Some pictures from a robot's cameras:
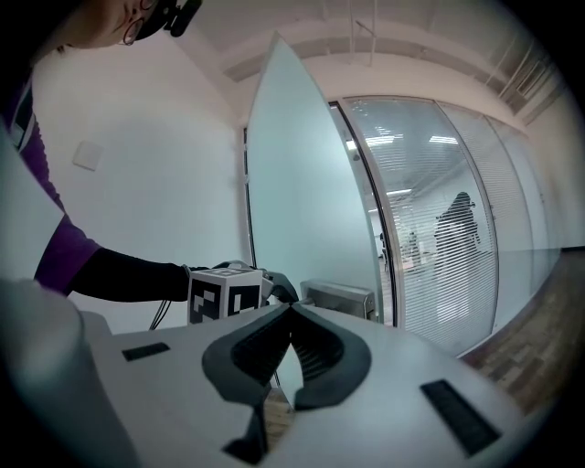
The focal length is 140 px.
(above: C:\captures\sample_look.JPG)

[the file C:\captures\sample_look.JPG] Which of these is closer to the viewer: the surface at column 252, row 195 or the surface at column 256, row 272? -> The surface at column 256, row 272
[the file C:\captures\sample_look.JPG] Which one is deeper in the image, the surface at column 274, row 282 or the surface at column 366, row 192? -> The surface at column 366, row 192
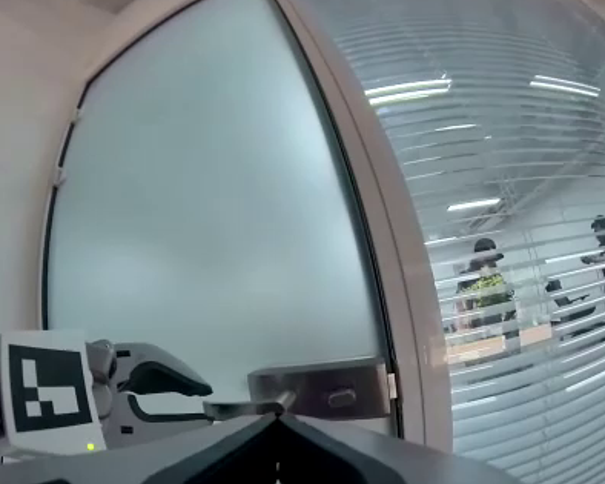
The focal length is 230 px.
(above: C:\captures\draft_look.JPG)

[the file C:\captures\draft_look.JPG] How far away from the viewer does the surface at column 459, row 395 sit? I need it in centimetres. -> ~20.6 centimeters
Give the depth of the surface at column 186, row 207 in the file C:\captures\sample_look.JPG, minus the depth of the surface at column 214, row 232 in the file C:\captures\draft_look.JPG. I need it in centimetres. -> 19.5 centimeters
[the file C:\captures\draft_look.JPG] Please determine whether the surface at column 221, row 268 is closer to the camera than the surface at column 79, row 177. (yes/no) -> Yes
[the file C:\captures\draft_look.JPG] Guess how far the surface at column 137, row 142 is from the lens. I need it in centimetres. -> ~48.4 centimeters
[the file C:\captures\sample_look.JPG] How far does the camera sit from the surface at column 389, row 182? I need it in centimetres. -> ~76.3 centimeters
